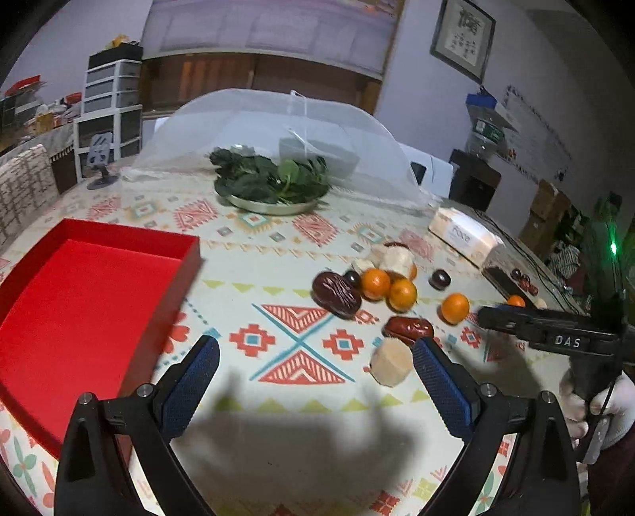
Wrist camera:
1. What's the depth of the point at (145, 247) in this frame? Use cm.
22.3
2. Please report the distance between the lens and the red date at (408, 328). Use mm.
207
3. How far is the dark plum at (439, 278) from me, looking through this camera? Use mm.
296
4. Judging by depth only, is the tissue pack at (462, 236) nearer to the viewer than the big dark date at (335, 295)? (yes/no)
no
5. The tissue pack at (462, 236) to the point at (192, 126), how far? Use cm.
60.9
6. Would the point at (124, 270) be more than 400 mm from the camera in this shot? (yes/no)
no
